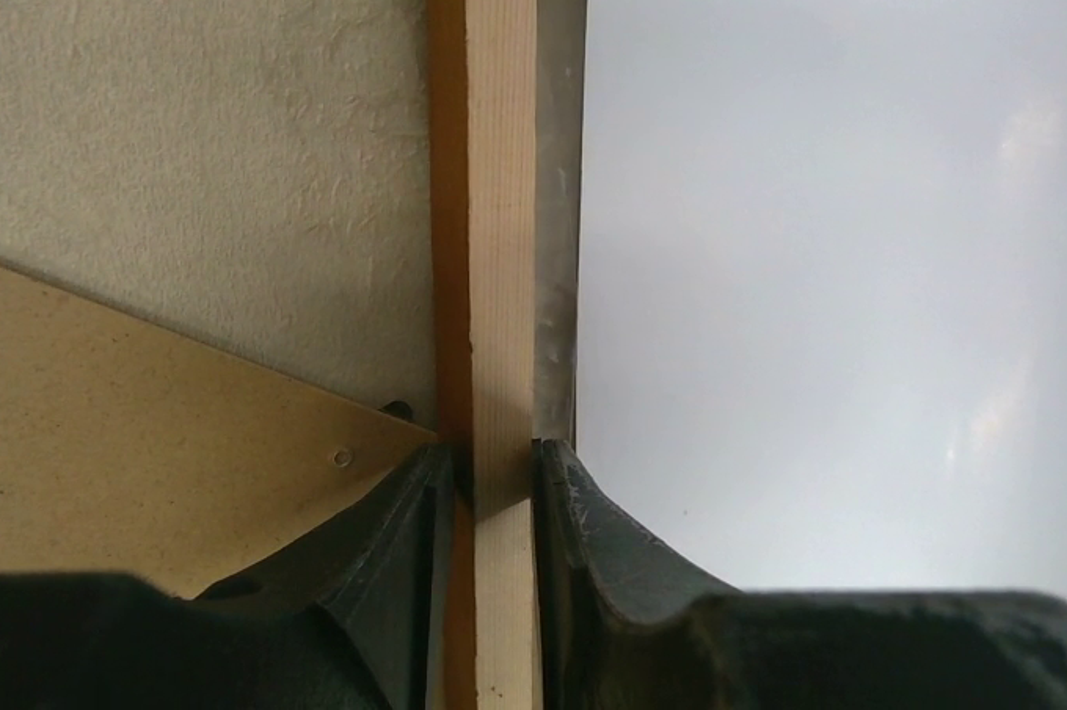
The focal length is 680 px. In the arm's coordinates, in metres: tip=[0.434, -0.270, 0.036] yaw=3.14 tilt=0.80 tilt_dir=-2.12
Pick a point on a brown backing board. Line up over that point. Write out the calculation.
Brown backing board: at (77, 444)
Spot straight below the gripper: (494, 454)
Error right in the image ≈ -0.078 m
Error up in the image ≈ 0.009 m
Image right, in the arm's axes = (cos(yaw), sin(yaw)) = (cos(3.14), sin(3.14)) = (-1.000, 0.002)
Image up, in the arm's axes = (-sin(yaw), cos(yaw)) = (-0.002, -1.000)
Move = error right × image right + error up × image up = -0.078 × (-1.000, 0.002) + 0.009 × (-0.002, -1.000) = (0.078, -0.009) m
New position = tip + move = (0.434, -0.270) + (0.078, -0.009) = (0.512, -0.279) m
Length of the move = √(0.078² + (-0.009)²) = 0.079 m
Lined up to begin with (within 0.02 m)? 0.079 ≥ 0.02, so no
